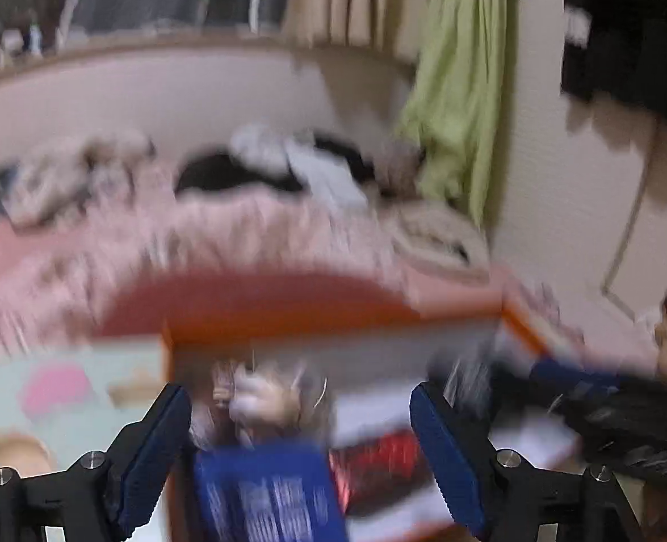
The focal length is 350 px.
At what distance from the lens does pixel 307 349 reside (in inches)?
8.56

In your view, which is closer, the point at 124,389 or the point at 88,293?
the point at 124,389

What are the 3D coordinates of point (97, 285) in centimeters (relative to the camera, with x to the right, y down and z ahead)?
(-36.3, 1.8, 45.2)

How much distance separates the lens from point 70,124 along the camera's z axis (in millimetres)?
949

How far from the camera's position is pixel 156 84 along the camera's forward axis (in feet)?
3.382

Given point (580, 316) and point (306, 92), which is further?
point (306, 92)

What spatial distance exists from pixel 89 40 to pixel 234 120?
714mm

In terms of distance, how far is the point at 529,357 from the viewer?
23.1 cm

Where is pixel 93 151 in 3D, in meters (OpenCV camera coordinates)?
(-0.784, -0.416, 0.920)

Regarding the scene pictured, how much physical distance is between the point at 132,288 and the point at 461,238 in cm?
84.5

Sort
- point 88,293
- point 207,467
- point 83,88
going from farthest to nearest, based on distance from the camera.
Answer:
point 83,88 > point 88,293 > point 207,467

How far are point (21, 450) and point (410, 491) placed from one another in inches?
10.14

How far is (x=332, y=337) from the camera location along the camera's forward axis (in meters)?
0.220

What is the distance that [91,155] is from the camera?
3.022ft

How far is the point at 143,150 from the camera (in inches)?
40.97

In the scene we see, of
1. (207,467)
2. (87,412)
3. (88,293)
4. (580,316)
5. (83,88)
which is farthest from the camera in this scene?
(83,88)

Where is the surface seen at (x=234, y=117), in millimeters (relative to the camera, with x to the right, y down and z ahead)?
(-358, -581, 1185)

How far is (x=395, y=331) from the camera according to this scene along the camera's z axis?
23.3 cm

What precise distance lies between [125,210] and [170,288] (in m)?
0.684

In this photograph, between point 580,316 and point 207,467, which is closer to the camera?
point 207,467

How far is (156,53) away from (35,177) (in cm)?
62.1

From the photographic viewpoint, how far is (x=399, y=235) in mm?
922

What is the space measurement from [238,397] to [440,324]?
0.149 m
